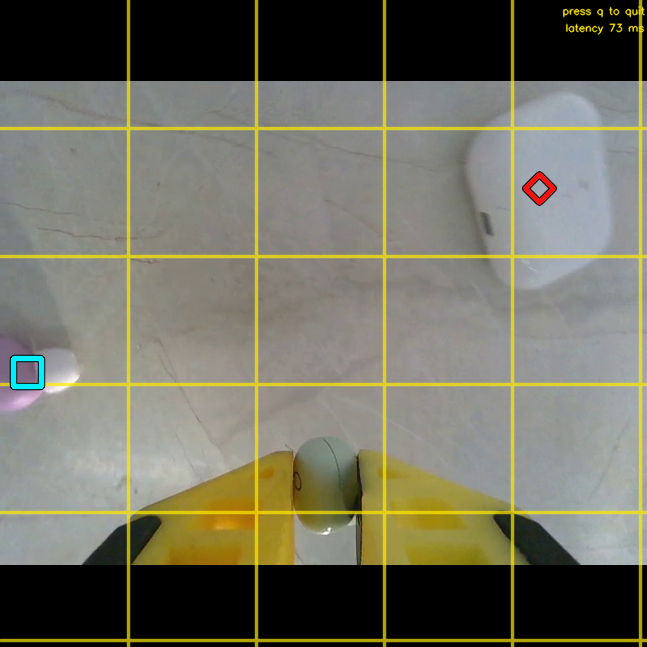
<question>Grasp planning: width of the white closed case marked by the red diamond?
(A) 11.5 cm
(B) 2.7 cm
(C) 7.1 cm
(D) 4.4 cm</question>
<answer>(D)</answer>
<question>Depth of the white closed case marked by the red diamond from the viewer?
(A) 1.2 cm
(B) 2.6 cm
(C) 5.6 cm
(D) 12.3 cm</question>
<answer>(D)</answer>
